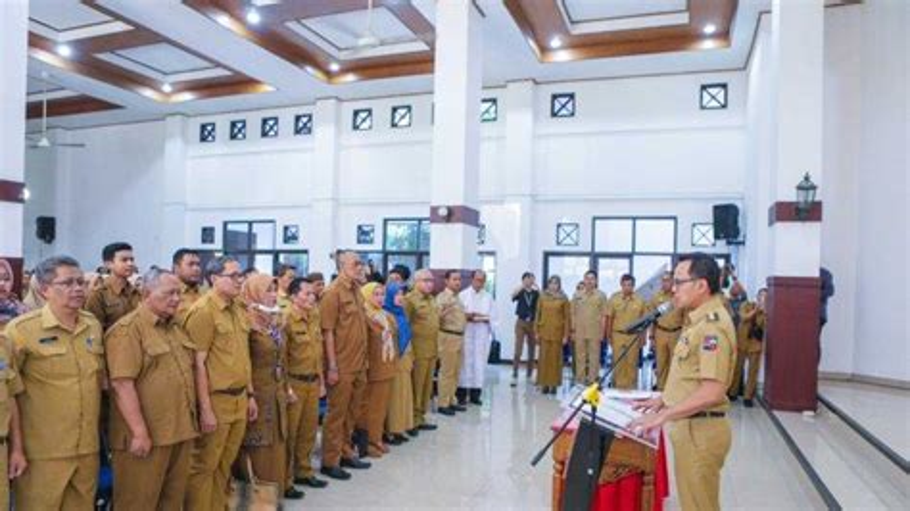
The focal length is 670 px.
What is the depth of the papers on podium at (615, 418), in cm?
265.6
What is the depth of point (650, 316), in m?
2.727
